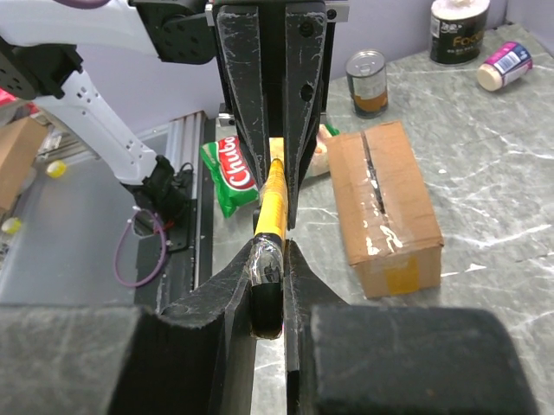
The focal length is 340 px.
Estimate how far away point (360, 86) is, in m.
0.63
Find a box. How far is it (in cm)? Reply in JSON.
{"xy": [389, 226], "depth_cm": 40.5}
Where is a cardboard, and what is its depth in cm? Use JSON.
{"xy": [22, 137], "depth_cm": 87.5}
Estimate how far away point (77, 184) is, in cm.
87.4
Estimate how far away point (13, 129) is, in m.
0.89
